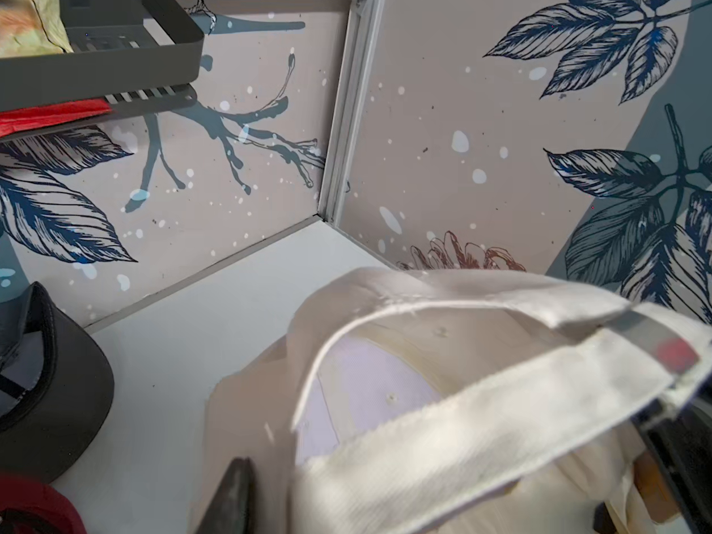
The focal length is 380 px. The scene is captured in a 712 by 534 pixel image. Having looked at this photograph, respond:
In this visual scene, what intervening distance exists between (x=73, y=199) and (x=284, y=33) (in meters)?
0.396

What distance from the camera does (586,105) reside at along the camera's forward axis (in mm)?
547

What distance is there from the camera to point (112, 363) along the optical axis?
47.0 cm

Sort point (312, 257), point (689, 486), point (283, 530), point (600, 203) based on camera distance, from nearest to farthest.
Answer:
point (283, 530), point (689, 486), point (600, 203), point (312, 257)

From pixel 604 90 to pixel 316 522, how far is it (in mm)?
612

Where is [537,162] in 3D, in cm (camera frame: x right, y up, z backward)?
(25.8, 14.4, -60.8)

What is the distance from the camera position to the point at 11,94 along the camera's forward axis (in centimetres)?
21.5

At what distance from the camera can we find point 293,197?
81.1 cm

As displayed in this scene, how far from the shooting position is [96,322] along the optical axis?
539 mm

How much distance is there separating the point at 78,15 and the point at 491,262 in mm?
666

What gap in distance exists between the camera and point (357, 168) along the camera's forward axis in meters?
0.804

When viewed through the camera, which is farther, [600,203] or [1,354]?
[600,203]

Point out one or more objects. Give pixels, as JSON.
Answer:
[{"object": "buckle", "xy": [651, 337]}]

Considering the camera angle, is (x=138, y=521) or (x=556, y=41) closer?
(x=138, y=521)

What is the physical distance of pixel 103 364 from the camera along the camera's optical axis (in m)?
0.407

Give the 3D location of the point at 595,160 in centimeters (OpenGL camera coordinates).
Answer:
(31.1, 13.4, -56.7)

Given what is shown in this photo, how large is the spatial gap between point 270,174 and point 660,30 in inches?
22.16

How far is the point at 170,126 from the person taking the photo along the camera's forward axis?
1.679 feet
